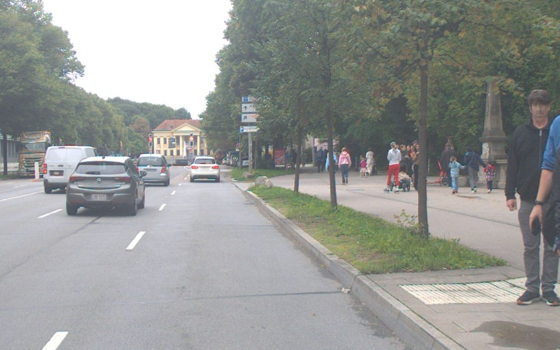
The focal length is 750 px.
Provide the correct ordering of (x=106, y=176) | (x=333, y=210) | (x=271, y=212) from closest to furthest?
1. (x=333, y=210)
2. (x=106, y=176)
3. (x=271, y=212)

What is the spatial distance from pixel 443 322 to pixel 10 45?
60.1 m

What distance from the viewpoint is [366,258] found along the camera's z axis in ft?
31.9

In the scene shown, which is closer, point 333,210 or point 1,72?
point 333,210

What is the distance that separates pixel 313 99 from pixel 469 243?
651 centimetres

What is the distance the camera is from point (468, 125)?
31044mm

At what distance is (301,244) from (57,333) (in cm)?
691

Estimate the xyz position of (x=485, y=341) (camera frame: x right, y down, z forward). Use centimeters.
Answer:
(147, 114, 558)

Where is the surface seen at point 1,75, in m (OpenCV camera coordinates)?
(-21.62, -7.39, 57.12)

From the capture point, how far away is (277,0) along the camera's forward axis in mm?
15757

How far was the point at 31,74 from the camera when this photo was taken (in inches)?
2325

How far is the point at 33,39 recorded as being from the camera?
6329cm

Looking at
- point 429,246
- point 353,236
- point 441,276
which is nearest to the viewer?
point 441,276

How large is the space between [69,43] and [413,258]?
2828 inches

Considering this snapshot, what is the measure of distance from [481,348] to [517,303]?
171cm

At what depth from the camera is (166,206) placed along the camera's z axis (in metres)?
21.2

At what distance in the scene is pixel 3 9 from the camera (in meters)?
59.9

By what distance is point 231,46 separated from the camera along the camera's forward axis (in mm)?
62895

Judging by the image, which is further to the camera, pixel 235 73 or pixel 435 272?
pixel 235 73

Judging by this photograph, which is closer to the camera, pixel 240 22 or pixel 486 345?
pixel 486 345

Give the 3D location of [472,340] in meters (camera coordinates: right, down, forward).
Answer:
(1.40, 1.15, 5.65)

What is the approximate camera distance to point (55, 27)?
7342 cm

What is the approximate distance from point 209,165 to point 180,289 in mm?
35152
